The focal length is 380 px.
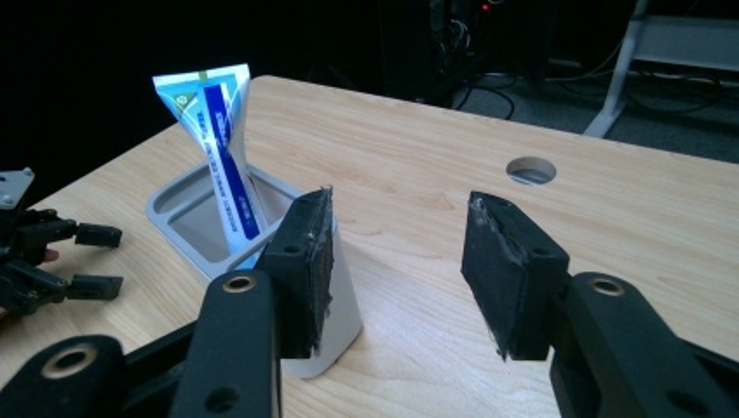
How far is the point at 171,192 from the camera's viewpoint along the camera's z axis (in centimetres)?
28.3

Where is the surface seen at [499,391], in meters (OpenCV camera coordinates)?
(0.086, 0.120, 0.247)

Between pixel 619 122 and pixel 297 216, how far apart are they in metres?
1.755

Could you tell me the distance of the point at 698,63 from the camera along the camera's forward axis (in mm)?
1257

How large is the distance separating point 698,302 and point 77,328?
1.660 feet

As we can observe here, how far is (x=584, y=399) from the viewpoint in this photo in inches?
2.56

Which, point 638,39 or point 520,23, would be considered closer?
point 638,39

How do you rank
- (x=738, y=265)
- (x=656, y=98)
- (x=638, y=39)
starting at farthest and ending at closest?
(x=656, y=98)
(x=638, y=39)
(x=738, y=265)

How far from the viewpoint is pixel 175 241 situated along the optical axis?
0.238 metres

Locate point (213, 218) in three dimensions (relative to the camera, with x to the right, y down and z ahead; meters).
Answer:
(-0.115, 0.007, 0.280)

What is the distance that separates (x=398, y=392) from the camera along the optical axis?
0.257m

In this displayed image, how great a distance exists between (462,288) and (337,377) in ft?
0.392

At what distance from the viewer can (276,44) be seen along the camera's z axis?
1.384 metres

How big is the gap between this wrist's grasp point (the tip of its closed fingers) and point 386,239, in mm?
249

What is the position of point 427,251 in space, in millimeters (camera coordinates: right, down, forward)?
(53, 39, 341)

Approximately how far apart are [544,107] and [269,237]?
169.6cm

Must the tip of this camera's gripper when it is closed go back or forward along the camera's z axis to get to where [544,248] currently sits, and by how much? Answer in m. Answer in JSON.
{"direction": "back", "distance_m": 0.037}

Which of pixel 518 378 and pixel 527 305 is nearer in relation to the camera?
pixel 527 305

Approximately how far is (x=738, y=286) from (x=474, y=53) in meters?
1.754

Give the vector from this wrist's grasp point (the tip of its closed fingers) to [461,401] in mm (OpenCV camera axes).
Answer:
(51, 119, 134)

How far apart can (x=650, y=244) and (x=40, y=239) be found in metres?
0.549

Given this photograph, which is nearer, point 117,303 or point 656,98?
point 117,303

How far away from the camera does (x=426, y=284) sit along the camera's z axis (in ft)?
1.036

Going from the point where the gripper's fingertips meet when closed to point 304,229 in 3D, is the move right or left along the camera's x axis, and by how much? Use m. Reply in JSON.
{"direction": "left", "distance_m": 0.023}

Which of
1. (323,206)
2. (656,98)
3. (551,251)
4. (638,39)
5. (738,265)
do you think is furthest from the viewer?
(656,98)

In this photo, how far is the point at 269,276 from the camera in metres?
0.073

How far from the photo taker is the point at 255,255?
0.224 m
